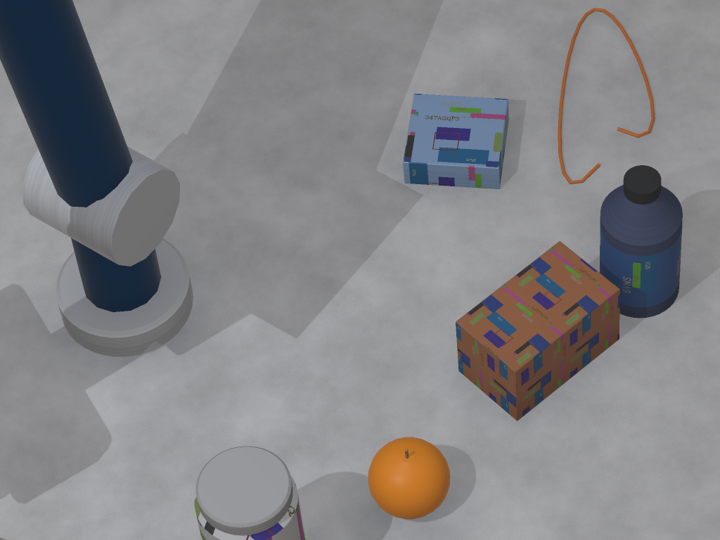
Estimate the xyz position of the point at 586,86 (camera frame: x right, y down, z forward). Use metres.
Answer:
(0.202, -0.164, 2.347)

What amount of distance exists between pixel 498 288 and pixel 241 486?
309 millimetres

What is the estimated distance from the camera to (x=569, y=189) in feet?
7.471

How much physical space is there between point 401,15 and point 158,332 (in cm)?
42.0

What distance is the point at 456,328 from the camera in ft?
6.955

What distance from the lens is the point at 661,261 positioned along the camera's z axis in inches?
83.96

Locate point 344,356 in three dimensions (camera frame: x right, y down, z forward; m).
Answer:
(-0.013, 0.072, 2.186)

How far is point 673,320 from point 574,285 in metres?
0.109

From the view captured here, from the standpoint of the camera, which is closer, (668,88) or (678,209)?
(678,209)

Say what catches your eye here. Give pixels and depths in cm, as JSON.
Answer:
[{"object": "jar", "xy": [247, 497], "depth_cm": 193.8}]

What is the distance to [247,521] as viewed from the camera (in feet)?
6.317

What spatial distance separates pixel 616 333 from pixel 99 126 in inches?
18.50

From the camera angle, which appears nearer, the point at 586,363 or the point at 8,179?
the point at 586,363

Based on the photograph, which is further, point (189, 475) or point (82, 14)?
point (82, 14)

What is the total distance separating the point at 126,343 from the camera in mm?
2181

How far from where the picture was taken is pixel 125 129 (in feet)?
7.720

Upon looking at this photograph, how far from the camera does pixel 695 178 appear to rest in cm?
227.5

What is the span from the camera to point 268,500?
6.349ft
